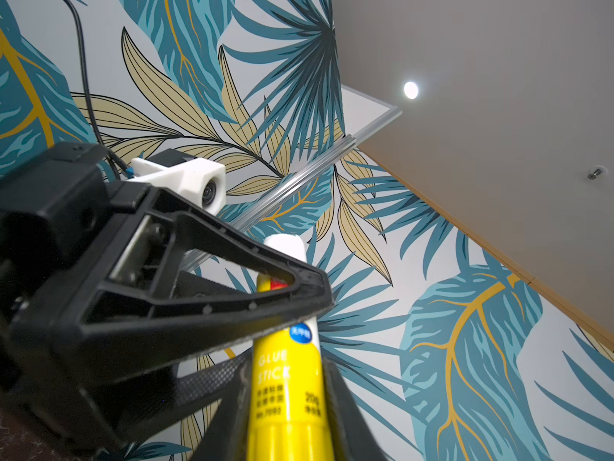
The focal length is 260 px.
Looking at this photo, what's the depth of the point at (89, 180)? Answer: Roughly 0.074 m.
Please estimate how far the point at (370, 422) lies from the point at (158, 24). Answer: Roughly 0.732 m.
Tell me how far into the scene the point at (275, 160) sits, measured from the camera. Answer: Roughly 0.693 m.
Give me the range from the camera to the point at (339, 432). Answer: Roughly 0.064 m.
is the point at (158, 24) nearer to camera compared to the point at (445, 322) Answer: Yes.
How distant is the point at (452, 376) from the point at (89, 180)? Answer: Roughly 0.607 m.
